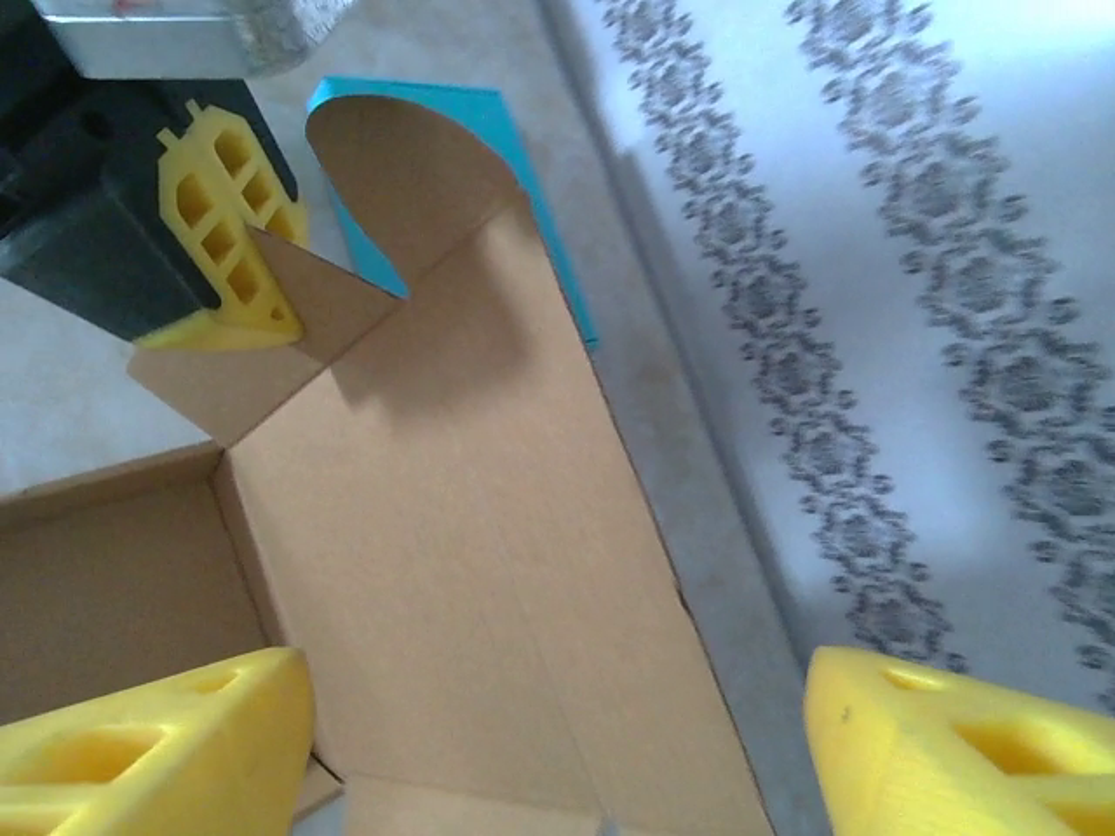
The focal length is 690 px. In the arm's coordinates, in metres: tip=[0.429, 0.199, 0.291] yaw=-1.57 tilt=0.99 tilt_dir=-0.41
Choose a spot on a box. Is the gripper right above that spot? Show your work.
Box: pixel (412, 505)
Going straight down, the gripper lands at: (247, 718)
Gap right in the image ≈ 0.011 m
Gap up in the image ≈ 0.055 m
Image right, in the arm's axes = (cos(yaw), sin(yaw)) = (cos(-1.57), sin(-1.57)) = (0.001, -1.000)
Image up, in the arm's axes = (-sin(yaw), cos(yaw)) = (1.000, 0.001)
Move = gap right · image right + gap up · image up = 0.011 · (0.001, -1.000) + 0.055 · (1.000, 0.001) = (0.055, -0.011) m
Target = tip + move = (0.429, 0.199) + (0.055, -0.011) = (0.484, 0.188) m
Distance to move = √(0.055² + (-0.011)²) = 0.056 m
Lined up (within 0.02 m)? 0.056 ≥ 0.02, so no
